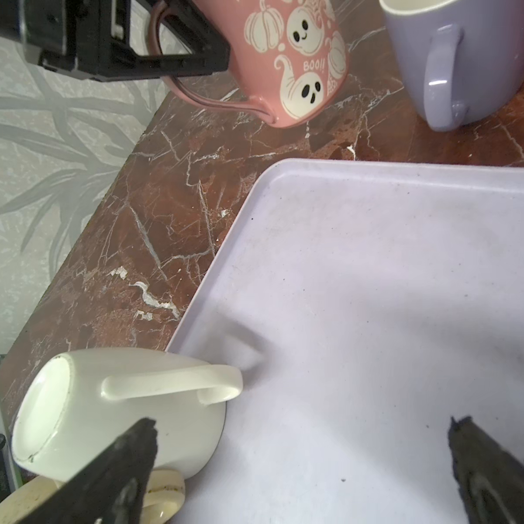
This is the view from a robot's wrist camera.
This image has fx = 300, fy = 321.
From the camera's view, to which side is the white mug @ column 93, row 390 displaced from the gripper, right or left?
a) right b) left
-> b
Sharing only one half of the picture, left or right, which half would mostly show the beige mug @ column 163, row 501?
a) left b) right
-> a
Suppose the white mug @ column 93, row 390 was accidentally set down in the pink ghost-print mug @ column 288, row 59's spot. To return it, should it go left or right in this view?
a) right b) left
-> b
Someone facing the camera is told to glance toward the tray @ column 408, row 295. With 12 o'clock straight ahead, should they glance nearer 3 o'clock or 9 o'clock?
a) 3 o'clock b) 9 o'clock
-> b
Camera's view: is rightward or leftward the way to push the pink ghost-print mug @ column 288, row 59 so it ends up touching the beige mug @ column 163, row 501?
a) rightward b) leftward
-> b
